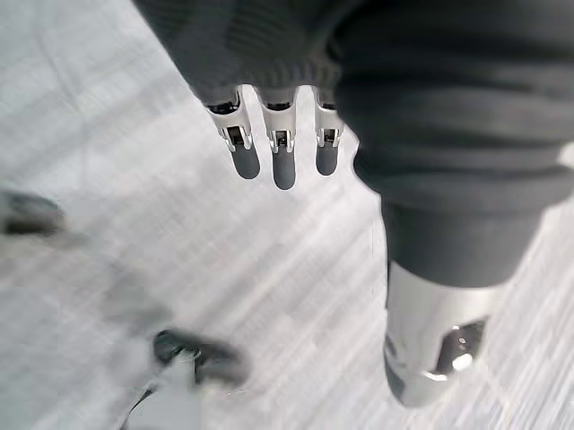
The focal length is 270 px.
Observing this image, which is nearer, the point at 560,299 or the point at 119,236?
the point at 119,236

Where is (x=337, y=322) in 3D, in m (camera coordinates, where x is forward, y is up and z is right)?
(0.642, -0.242, 0.104)

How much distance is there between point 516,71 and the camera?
1.65 inches

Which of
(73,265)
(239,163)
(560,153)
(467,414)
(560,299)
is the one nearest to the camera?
(560,153)

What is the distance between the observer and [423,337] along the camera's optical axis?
0.074 meters

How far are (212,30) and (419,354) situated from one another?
0.099 metres

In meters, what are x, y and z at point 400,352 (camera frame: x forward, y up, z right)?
(0.084, -0.041, 0.033)

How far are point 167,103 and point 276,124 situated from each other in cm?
46.3

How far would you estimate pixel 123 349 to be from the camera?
0.473m

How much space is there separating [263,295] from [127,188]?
32.9cm

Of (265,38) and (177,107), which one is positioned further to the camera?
(177,107)

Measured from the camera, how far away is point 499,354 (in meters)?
0.938

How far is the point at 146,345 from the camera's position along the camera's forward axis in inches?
19.12

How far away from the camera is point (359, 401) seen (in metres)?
0.661

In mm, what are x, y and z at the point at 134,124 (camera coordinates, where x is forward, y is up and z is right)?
(494, 177, -291)

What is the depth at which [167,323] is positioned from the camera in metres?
0.499

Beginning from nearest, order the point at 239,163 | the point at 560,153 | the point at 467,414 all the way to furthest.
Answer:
the point at 560,153
the point at 239,163
the point at 467,414

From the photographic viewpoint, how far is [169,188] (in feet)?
1.682

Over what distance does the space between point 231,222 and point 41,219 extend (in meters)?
0.306

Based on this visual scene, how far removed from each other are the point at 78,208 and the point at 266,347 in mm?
436

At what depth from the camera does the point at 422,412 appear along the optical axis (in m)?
0.758

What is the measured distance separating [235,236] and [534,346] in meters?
1.277

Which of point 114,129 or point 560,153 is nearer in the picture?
point 560,153
